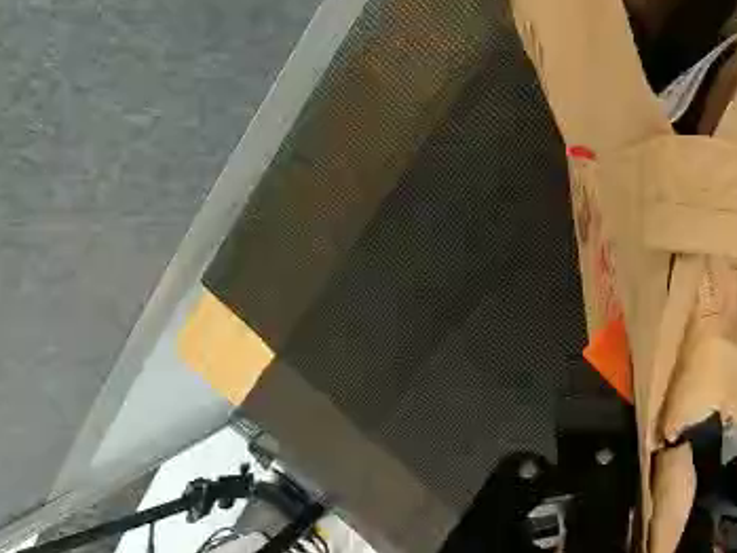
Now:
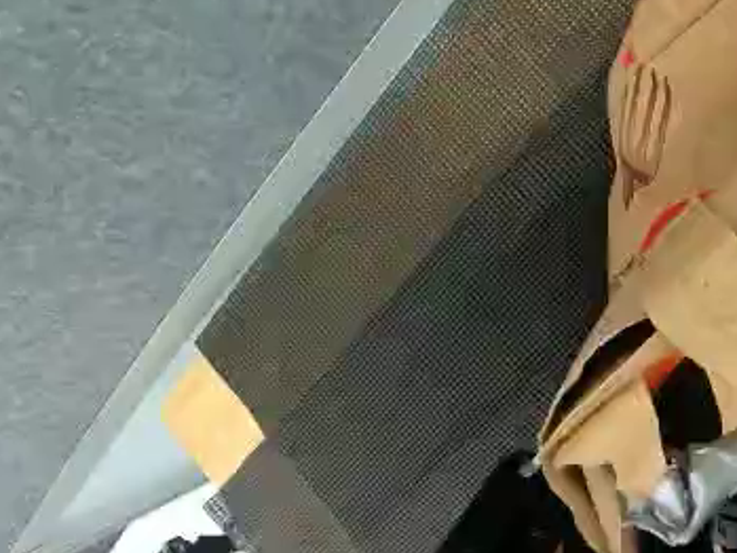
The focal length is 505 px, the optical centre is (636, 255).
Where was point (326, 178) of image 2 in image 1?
[301, 122]
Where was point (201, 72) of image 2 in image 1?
[190, 29]
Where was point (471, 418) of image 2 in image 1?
[450, 316]
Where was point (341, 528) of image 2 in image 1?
[350, 423]
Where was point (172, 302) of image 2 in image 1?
[178, 244]
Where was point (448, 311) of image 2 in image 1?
[420, 227]
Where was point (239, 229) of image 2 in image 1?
[230, 173]
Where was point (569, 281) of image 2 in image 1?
[518, 191]
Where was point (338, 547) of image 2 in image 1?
[350, 439]
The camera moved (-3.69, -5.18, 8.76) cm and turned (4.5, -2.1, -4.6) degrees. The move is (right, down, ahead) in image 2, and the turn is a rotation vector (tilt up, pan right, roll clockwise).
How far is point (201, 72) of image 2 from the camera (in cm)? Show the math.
Match in image 1: (190, 29)
Lens distortion: too large to triangulate
Depth ≈ 30.7 cm
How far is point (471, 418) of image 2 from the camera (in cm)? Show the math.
Match in image 1: (450, 316)
Lens distortion: small
With the camera's turn undone = (450, 316) rotated by (-4.5, 2.1, 4.6) degrees = (463, 341)
Parallax in y = 341 - 418 = -77 px
Pixels from centre = 341 - 255 = 86 px
Depth = (focal length · move down - pixels from centre · move ahead) / parallax = (505 · (-5.18) - 86 · 8.76) / (-77) = (-2615.9 - 753.36) / (-77) = -3369.26 / (-77) = 43.8 cm
